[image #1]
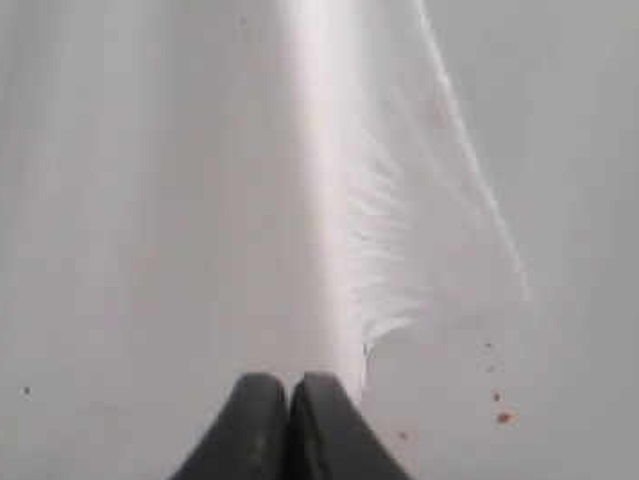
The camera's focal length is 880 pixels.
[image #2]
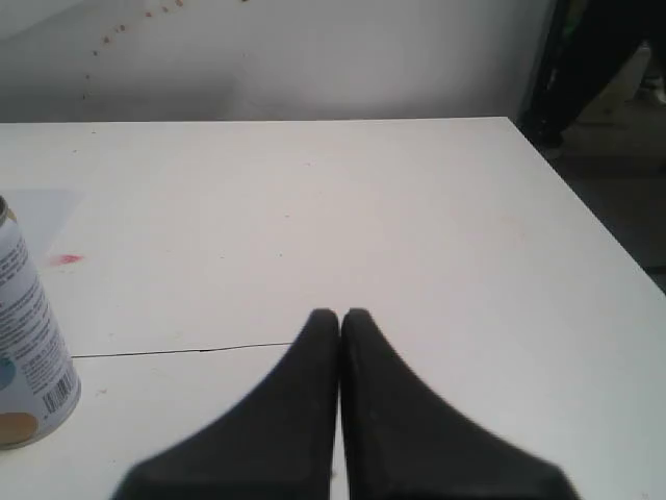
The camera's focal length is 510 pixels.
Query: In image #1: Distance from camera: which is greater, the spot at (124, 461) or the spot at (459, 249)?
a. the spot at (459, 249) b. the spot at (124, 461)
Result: b. the spot at (124, 461)
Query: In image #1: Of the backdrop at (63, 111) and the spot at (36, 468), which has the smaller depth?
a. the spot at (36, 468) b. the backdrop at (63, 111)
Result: b. the backdrop at (63, 111)
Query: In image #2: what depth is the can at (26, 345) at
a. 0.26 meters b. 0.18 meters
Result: a. 0.26 meters
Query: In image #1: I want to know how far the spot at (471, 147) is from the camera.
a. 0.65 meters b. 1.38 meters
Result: a. 0.65 meters
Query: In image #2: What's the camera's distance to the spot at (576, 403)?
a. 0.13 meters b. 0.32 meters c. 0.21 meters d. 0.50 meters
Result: b. 0.32 meters
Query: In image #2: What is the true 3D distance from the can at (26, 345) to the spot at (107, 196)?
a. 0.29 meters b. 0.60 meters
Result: a. 0.29 meters
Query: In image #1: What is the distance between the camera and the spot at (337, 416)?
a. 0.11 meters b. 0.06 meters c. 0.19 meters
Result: a. 0.11 meters
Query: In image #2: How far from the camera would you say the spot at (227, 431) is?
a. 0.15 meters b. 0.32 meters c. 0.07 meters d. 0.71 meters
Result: c. 0.07 meters
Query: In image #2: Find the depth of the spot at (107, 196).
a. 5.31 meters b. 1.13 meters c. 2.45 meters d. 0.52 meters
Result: d. 0.52 meters
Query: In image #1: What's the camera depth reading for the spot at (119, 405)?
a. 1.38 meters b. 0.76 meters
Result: b. 0.76 meters
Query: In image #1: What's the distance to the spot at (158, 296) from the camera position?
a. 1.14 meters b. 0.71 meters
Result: b. 0.71 meters
